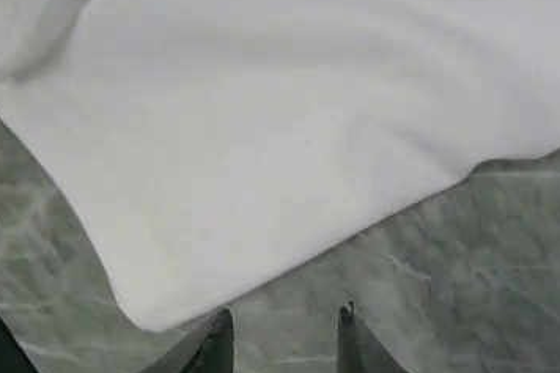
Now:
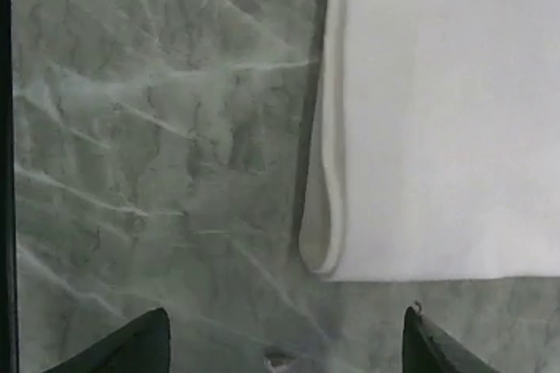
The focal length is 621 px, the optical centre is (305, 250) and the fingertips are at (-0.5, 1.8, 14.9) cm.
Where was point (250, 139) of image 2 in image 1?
[61, 242]
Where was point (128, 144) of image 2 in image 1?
[19, 273]
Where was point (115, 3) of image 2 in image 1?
out of view
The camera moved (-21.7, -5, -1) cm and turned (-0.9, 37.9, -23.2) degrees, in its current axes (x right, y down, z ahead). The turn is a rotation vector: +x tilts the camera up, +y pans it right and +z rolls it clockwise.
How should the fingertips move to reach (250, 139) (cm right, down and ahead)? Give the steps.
Match in image 1: (61, 242)
Lens distortion: small
Without the rotation = (61, 242) rotated by (0.9, -37.9, 23.2) degrees = (-664, -79)
Shift in x = -664 - 250 = -914 px
Pixels from centre = -664 - 305 = -969 px
Depth = (focal length * move right - pixels from centre * move ahead) / shift = (621 * (-21.7) - (-969) * (-1)) / (-914) = (-13475.7 - 969) / (-914) = -14444.7 / (-914) = 15.8 cm
Right of the camera = (x - centre x) * depth / focal length = (250 - 305) * 15.8 / 621 = -1.4 cm
Down from the camera = (y - centre y) * depth / focal length = (139 - 250) * 15.8 / 621 = -2.8 cm
From the fingertips = (right, down, depth) - fingertips = (-1.4, -2.8, 15.8) - (-0.5, 1.8, 14.9) = (-0.9, -4.6, 0.9) cm
Between the fingers? no
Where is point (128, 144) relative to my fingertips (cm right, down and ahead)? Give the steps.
Match in image 1: (19, 273)
Lens distortion: small
Without the rotation = (19, 273) rotated by (0.9, -37.9, 23.2) degrees = (-833, -82)
Shift in x = -833 - 128 = -961 px
Pixels from centre = -833 - 305 = -1138 px
Depth = (focal length * move right - pixels from centre * move ahead) / shift = (621 * (-21.7) - (-1138) * (-1)) / (-961) = (-13475.7 - 1138) / (-961) = -14613.7 / (-961) = 15.2 cm
Right of the camera = (x - centre x) * depth / focal length = (128 - 305) * 15.2 / 621 = -4.3 cm
Down from the camera = (y - centre y) * depth / focal length = (144 - 250) * 15.2 / 621 = -2.6 cm
From the fingertips = (right, down, depth) - fingertips = (-4.3, -2.6, 15.2) - (-0.5, 1.8, 14.9) = (-3.8, -4.4, 0.3) cm
Between the fingers? no
